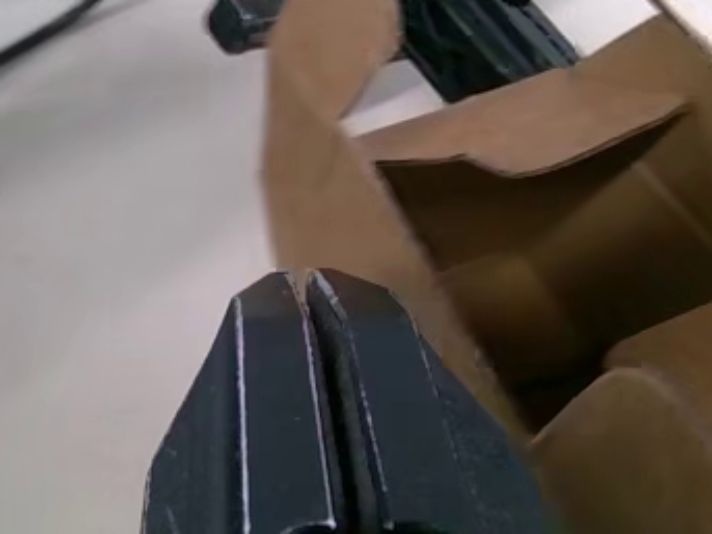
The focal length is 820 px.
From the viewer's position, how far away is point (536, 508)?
0.210 ft

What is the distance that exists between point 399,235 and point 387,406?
4.1cm

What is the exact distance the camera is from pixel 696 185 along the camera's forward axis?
152 mm

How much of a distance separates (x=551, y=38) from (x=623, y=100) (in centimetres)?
5.5

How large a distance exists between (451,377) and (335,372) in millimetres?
10

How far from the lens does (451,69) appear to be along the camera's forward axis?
0.668 ft

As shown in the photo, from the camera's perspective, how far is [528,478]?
2.59 inches

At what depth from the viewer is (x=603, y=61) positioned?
0.523 feet

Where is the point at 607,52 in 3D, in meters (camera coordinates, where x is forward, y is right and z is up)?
(0.159, 0.046, 0.040)

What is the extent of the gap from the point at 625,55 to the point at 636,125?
1.7 centimetres

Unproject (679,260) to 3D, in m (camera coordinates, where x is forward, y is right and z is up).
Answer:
(0.158, 0.059, 0.001)

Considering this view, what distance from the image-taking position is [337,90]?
12.1cm

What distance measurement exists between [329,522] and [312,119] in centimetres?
7.7

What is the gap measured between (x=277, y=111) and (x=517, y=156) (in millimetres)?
42

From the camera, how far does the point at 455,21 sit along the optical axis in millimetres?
198

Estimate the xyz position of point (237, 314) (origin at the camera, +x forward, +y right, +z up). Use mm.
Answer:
(77, -11, -5)

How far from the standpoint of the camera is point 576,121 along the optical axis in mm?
150

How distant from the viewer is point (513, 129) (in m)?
0.148
